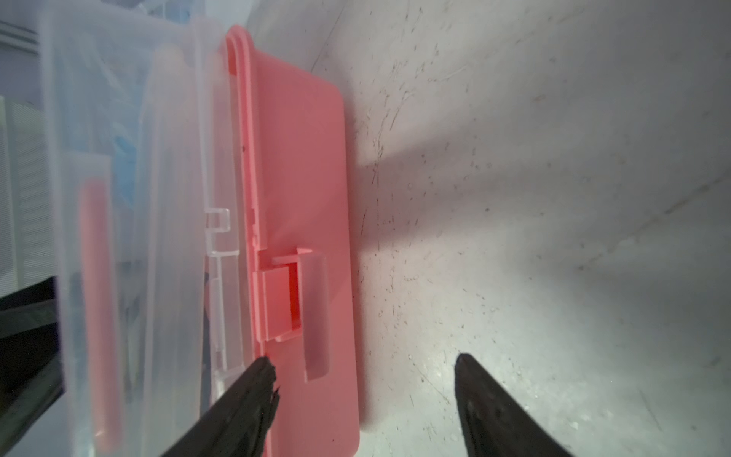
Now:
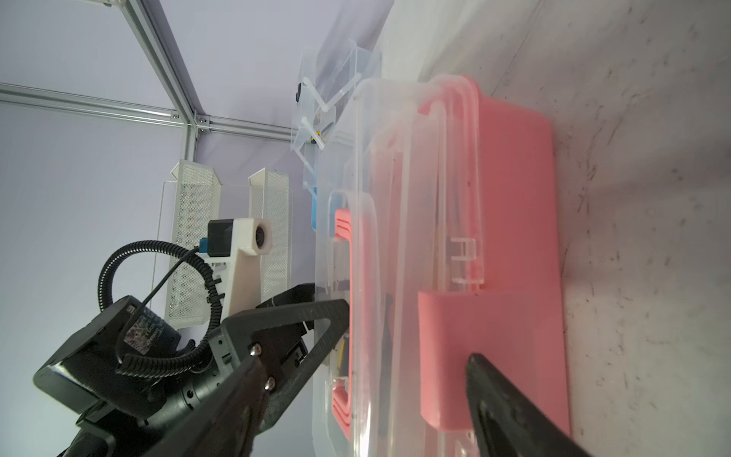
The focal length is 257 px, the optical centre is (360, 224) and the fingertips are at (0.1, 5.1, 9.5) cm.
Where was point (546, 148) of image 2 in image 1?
[338, 123]
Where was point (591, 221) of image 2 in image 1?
[379, 192]
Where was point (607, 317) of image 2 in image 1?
[385, 266]
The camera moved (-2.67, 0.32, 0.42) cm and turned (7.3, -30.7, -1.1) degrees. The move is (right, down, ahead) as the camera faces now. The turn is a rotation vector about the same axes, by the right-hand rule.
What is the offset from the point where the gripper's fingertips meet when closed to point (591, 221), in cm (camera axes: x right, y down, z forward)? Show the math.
Same point in image 1: (379, 192)
Lens distortion: small
Without the rotation = (379, 192) rotated by (-7.3, 30.7, 1.1) degrees = (539, 224)
Shift in x = 539 - 591 = -52 px
Pixels from centre = 539 - 360 = 179 px
Depth = (focal length * move right - pixels from centre * move ahead) / shift = (257 * (-2.67) - 179 * 0.42) / (-52) = (-686.19 - 75.18) / (-52) = -761.37 / (-52) = 14.6 cm
Right of the camera = (x - centre x) * depth / focal length = (591 - 360) * 14.6 / 257 = 13.1 cm
Down from the camera = (y - centre y) * depth / focal length = (221 - 224) * 14.6 / 257 = -0.2 cm
Offset = (right, down, depth) - fingertips = (13.1, -0.2, 14.6) - (0.1, 5.1, 9.5) = (13.0, -5.3, 5.1) cm
Between the fingers? no
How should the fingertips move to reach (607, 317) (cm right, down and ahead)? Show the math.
Same point in image 1: (385, 266)
Lens distortion: small
Without the rotation = (385, 266) rotated by (-7.3, 30.7, 1.1) degrees = (551, 318)
Shift in x = 551 - 607 = -56 px
Pixels from centre = 551 - 360 = 191 px
Depth = (focal length * move right - pixels from centre * move ahead) / shift = (257 * (-2.67) - 191 * 0.42) / (-56) = (-686.19 - 80.22) / (-56) = -766.41 / (-56) = 13.7 cm
Right of the camera: about 13.2 cm
Down from the camera: about 4.7 cm
Offset = (right, down, depth) - fingertips = (13.2, 4.7, 13.7) - (0.1, 5.1, 9.5) = (13.1, -0.4, 4.2) cm
Between the fingers? no
